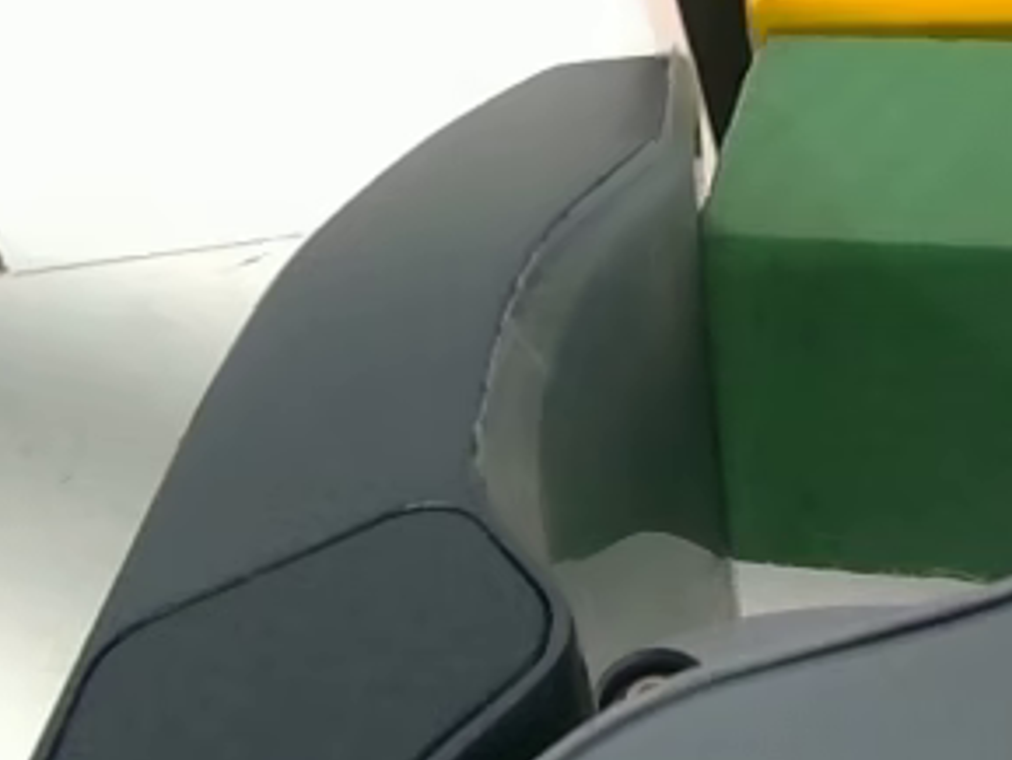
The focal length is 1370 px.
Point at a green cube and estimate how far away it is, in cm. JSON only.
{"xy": [933, 215], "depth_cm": 11.6}
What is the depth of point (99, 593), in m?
0.356
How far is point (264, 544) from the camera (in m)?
0.075
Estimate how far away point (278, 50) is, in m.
0.260
